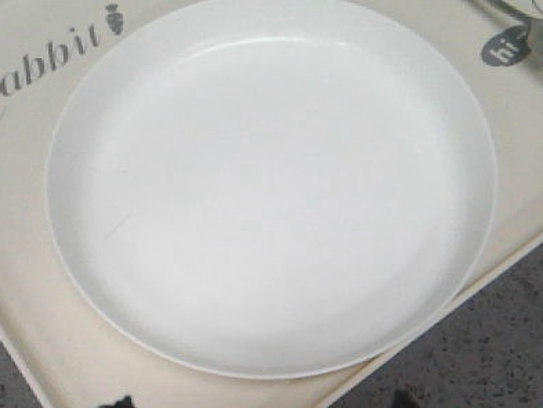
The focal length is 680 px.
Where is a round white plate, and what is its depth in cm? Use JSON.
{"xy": [272, 165], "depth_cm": 29.9}
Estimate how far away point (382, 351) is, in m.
0.25
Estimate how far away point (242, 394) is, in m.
0.26
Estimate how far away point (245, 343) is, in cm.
26.6
